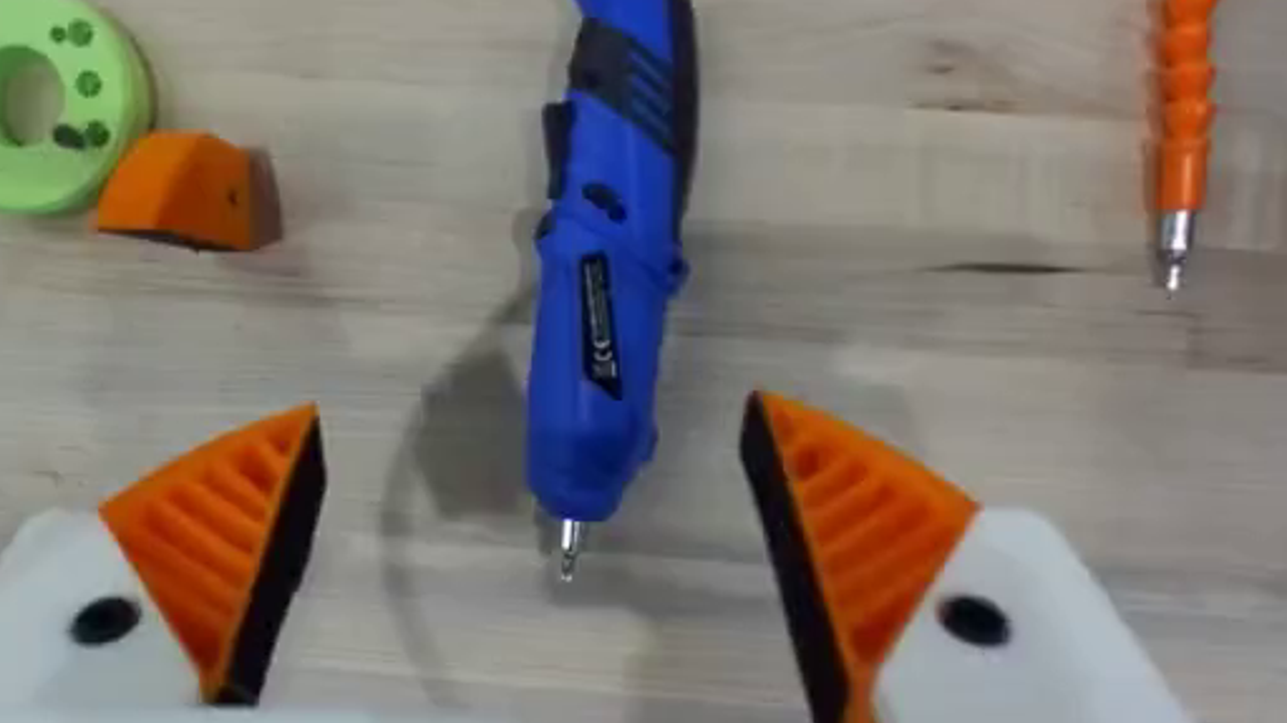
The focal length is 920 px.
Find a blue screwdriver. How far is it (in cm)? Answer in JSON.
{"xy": [608, 238], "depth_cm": 32.1}
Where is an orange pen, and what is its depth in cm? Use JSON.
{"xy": [1187, 89], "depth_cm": 33.6}
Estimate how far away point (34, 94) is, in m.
0.369
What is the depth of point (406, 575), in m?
0.375
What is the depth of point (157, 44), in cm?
36.8
